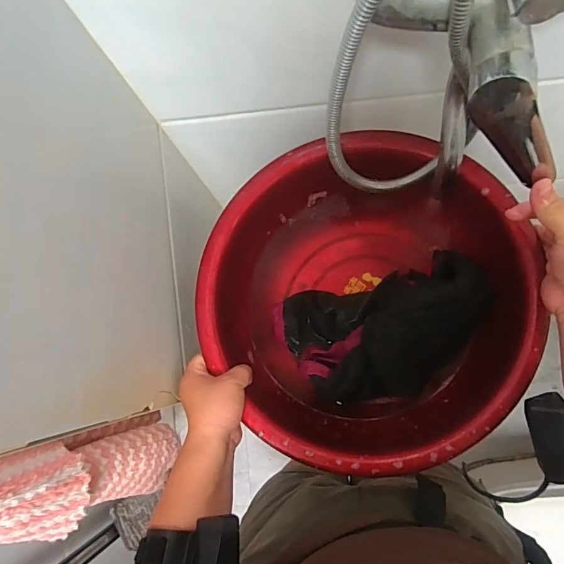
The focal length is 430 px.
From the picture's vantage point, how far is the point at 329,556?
0.341 meters

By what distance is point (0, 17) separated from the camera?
12.29 inches

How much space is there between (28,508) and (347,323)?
362 mm

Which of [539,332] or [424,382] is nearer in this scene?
[539,332]

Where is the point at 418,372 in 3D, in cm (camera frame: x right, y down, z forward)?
(15.7, 10.5, 46.2)

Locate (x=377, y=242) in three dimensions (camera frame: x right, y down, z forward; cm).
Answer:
(13.0, -4.8, 56.8)

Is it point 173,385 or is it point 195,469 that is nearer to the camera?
point 195,469

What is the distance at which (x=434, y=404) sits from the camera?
1.609 ft

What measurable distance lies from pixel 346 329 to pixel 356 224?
0.479 ft

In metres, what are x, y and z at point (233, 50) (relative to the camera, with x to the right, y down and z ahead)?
(-0.042, -0.214, 0.451)

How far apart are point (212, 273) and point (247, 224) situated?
0.237 ft

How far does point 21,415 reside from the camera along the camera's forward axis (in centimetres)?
24.9

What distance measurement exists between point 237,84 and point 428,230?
0.275 m

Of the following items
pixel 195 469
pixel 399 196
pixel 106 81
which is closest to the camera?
pixel 195 469

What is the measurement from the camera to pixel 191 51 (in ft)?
1.492

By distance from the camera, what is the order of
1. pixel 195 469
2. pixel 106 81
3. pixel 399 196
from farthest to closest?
pixel 399 196
pixel 106 81
pixel 195 469

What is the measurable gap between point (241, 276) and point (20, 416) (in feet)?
0.985

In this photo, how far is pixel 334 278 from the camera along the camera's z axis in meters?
0.578

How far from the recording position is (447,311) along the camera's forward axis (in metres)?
0.445

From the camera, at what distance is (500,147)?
0.321 meters

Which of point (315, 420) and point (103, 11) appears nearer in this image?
point (103, 11)

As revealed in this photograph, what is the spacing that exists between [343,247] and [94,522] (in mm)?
750

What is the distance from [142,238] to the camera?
0.457 metres
